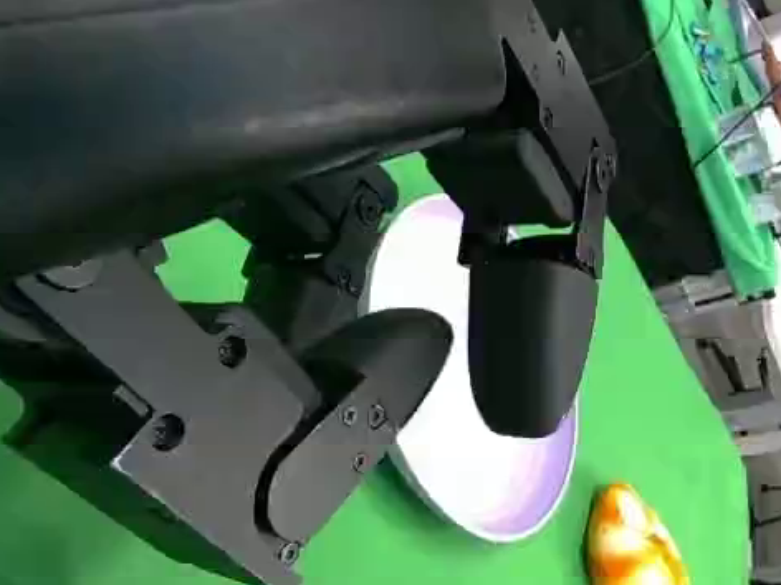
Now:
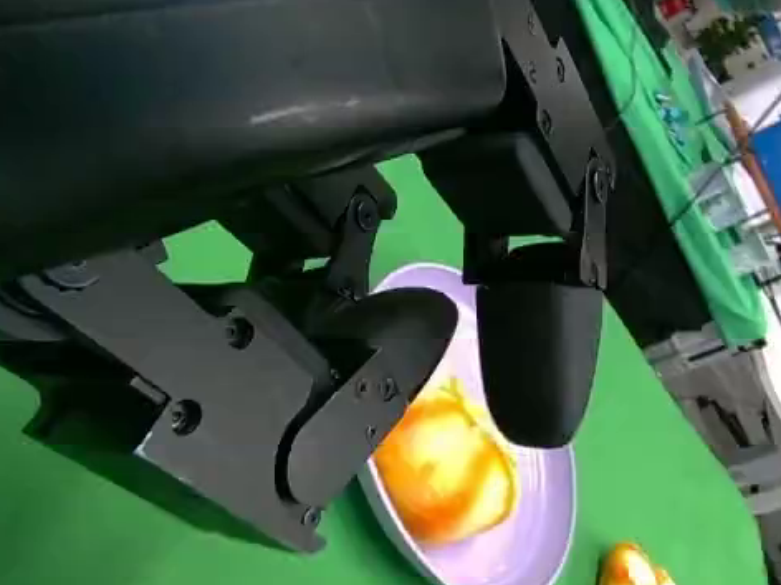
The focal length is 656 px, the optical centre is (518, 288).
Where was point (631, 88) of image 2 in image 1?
[667, 20]
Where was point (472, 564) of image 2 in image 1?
[473, 496]
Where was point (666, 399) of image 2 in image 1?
[670, 342]
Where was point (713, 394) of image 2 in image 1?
[715, 338]
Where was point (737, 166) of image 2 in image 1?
[767, 111]
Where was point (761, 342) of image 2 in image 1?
[770, 294]
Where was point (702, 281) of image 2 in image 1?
[718, 227]
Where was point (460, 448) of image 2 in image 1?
hidden
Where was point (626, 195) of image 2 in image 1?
[650, 133]
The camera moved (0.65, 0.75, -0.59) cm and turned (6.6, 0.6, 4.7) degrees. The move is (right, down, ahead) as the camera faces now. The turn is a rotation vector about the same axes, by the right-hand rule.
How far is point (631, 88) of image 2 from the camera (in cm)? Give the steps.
In image 1: (667, 20)
Lens distortion: small
Corrected for the turn = (667, 20) rotated by (-6.6, -0.6, -4.7) degrees = (636, 95)
Parallax in y = 95 - 88 = 7 px, too small to triangulate
Depth: about 93.3 cm
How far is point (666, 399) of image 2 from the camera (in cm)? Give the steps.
In image 1: (670, 342)
Lens distortion: small
Corrected for the turn = (670, 342) rotated by (-6.6, -0.6, -4.7) degrees = (672, 406)
Parallax in y = 406 - 399 = 7 px, too small to triangulate
Depth: about 74.3 cm
